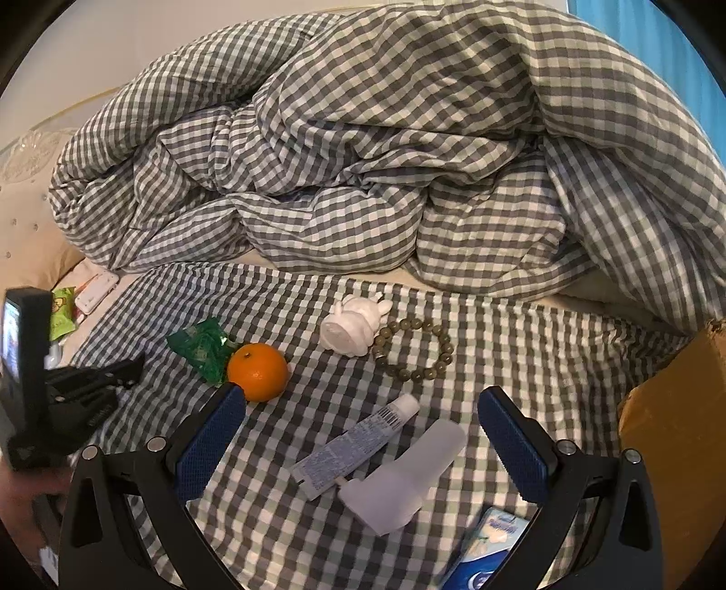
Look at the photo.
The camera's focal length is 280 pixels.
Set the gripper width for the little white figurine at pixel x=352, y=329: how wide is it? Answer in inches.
Roughly 1.8 in
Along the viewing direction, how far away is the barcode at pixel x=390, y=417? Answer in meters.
Roughly 0.209 m
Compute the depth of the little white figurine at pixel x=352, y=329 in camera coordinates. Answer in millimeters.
Roughly 250 mm
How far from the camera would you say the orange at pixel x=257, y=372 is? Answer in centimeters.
Roughly 21.9 cm
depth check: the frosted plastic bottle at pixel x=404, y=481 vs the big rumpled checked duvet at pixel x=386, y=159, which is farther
The big rumpled checked duvet
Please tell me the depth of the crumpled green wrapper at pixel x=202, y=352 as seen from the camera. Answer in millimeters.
Roughly 245 mm
